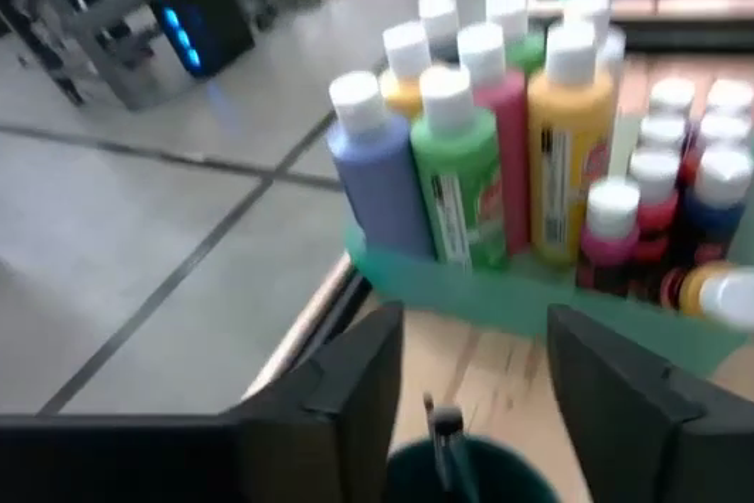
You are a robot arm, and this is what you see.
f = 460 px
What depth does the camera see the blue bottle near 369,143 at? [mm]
roughly 255mm

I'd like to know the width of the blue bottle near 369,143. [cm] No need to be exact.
roughly 4cm

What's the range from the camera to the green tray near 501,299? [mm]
roughly 288mm

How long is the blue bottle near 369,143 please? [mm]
roughly 109mm

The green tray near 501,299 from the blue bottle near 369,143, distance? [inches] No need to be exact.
roughly 5in

